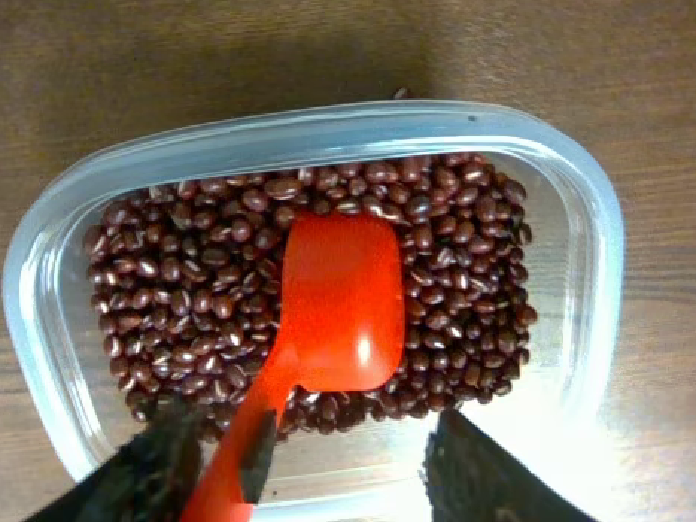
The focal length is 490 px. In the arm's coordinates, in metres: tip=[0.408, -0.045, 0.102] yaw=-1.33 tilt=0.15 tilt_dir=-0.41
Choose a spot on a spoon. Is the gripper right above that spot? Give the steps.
Spoon: pixel (340, 342)
Spot straight below the gripper: (308, 336)
Offset right in the picture: about 0.009 m
Offset up in the picture: about -0.002 m
Picture right, in the arm's axes = (cos(yaw), sin(yaw)) = (cos(-1.33), sin(-1.33)) = (0.238, -0.971)
Picture up, in the arm's axes = (-sin(yaw), cos(yaw)) = (0.971, 0.238)
Move = offset right * picture right + offset up * picture up = 0.009 * (0.238, -0.971) + (-0.002) * (0.971, 0.238) = (0.000, -0.009) m
Goal = tip + move = (0.408, -0.045) + (0.000, -0.009) = (0.408, -0.054) m
Distance to move = sqrt(0.000^2 + (-0.009)^2) = 0.009 m
Lined up (within 0.02 m)? 0.009 < 0.02, so yes
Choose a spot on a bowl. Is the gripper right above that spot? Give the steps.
Bowl: pixel (346, 475)
Spot straight below the gripper: (308, 336)
Offset right in the picture: about 0.023 m
Offset up in the picture: about -0.117 m
Picture right, in the arm's axes = (cos(yaw), sin(yaw)) = (cos(-1.33), sin(-1.33)) = (0.238, -0.971)
Picture up, in the arm's axes = (-sin(yaw), cos(yaw)) = (0.971, 0.238)
Move = offset right * picture right + offset up * picture up = 0.023 * (0.238, -0.971) + (-0.117) * (0.971, 0.238) = (-0.108, -0.050) m
Goal = tip + move = (0.408, -0.045) + (-0.108, -0.050) = (0.300, -0.095) m
Distance to move = sqrt((-0.108)^2 + (-0.050)^2) = 0.119 m
Lined up (within 0.02 m)? 0.119 >= 0.02, so no
